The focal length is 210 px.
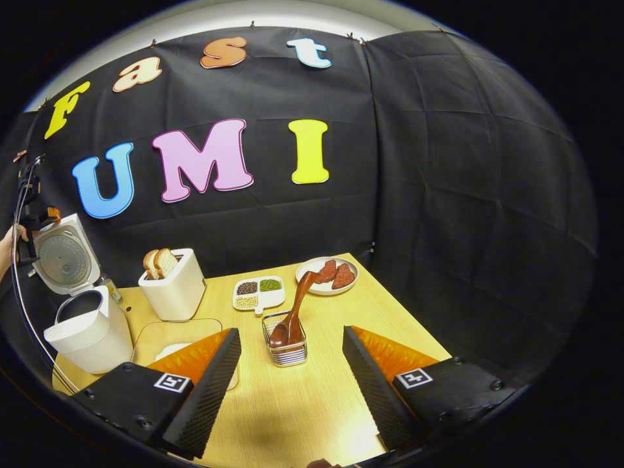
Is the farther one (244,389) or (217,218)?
(217,218)

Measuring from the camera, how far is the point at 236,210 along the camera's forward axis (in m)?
0.743

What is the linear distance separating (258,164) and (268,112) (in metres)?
0.242

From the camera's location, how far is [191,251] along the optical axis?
22.72 inches

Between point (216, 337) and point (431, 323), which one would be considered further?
point (431, 323)

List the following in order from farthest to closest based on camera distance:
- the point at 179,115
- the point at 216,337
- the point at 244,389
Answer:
1. the point at 179,115
2. the point at 244,389
3. the point at 216,337

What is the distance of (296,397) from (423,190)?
88.8 cm

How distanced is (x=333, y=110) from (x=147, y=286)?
3.181 feet

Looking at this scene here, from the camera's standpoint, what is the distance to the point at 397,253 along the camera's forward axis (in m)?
0.954

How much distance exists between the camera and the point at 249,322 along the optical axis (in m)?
0.480

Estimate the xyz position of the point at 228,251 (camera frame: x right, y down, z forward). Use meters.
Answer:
(-0.332, 0.081, 0.787)

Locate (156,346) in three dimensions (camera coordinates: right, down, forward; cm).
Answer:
(-39.6, 33.5, 35.1)

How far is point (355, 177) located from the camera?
88.7 centimetres

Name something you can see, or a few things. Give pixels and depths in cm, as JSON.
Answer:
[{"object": "table", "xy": [320, 390], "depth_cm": 28.4}]

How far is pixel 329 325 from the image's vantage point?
464mm

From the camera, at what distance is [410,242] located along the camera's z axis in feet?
2.893

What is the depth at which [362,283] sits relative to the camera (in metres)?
0.618

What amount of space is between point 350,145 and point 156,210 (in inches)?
33.08
